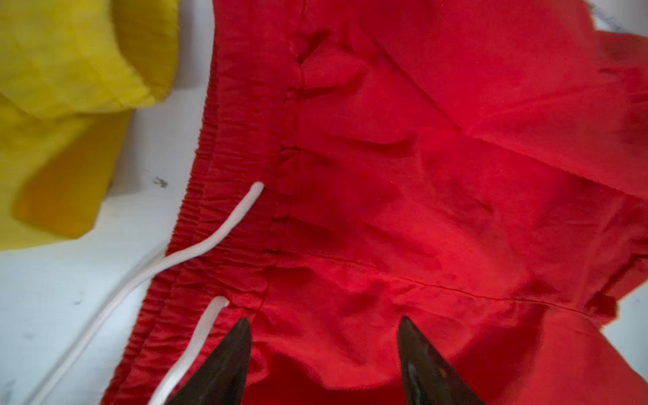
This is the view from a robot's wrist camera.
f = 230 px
After flipping this image so top swaps with bottom, is the white drawstring at [203, 246] on the right or left?

left

Say the yellow cloth at [88, 55] is blown rightward. Does it drift toward the middle or the edge of the image?

the middle

